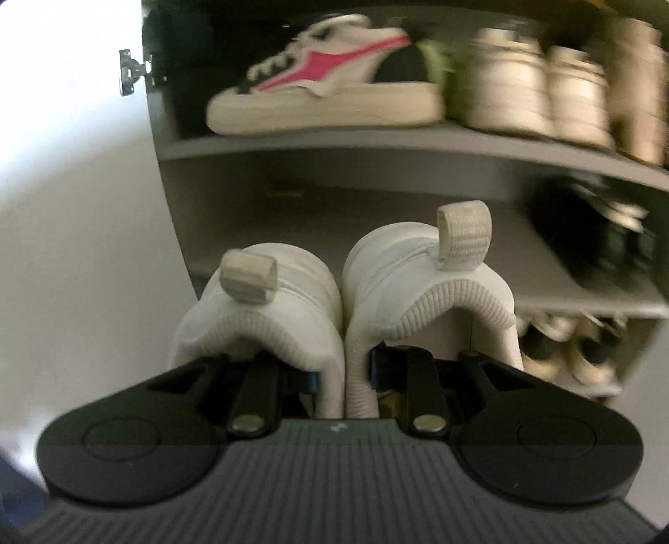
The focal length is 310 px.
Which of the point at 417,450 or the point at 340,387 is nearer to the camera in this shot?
the point at 417,450

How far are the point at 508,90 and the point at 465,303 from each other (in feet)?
0.828

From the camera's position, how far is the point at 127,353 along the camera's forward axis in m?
0.334

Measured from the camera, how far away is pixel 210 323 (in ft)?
0.273

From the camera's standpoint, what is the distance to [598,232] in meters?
0.313

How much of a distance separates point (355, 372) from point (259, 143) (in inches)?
11.34

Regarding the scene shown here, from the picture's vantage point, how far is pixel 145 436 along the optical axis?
0.046 m

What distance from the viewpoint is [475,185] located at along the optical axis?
537 mm

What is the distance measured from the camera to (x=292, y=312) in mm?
87

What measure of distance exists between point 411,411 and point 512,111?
0.913ft

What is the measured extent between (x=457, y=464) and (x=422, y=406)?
0.020m

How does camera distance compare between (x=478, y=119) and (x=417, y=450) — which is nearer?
(x=417, y=450)

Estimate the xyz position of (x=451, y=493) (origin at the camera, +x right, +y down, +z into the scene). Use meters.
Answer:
(0.018, 0.035, 0.037)

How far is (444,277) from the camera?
0.084 m

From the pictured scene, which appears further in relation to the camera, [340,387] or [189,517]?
[340,387]

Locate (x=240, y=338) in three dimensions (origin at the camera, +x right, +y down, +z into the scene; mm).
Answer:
(-28, 20, 84)

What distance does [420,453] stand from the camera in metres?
0.048
